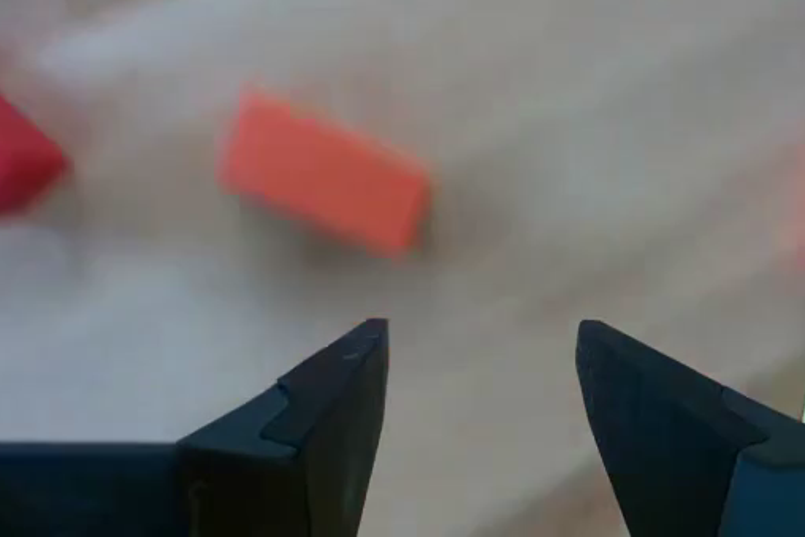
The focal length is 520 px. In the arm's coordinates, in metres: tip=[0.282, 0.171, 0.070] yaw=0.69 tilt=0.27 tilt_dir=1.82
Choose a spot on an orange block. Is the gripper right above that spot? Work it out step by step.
Orange block: at (324, 173)
Spot straight below the gripper: (446, 284)
Gap right in the image ≈ -0.040 m
Gap up in the image ≈ 0.040 m
Image right, in the arm's axes = (cos(yaw), sin(yaw)) = (cos(0.69), sin(0.69)) = (0.771, 0.637)
Image up, in the arm's axes = (-sin(yaw), cos(yaw)) = (-0.637, 0.771)
Move = gap right * image right + gap up * image up = -0.040 * (0.771, 0.637) + 0.040 * (-0.637, 0.771) = (-0.056, 0.005) m
Goal = tip + move = (0.282, 0.171) + (-0.056, 0.005) = (0.226, 0.176) m
Length of the move = sqrt((-0.056)^2 + 0.005^2) = 0.056 m
Lined up (within 0.02 m)? 0.056 >= 0.02, so no
